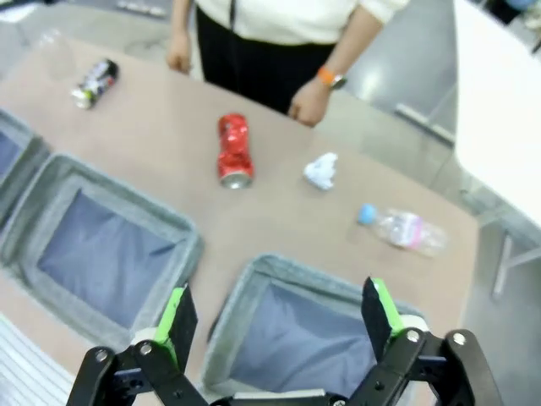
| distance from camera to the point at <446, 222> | 553 mm. |
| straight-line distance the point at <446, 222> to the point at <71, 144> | 757 mm. |
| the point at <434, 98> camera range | 1612 mm. |
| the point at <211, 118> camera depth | 564 mm. |
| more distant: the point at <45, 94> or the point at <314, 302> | The point at <45, 94>. |
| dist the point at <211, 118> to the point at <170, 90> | 117 mm. |
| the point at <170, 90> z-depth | 576 mm. |
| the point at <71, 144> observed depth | 507 mm. |
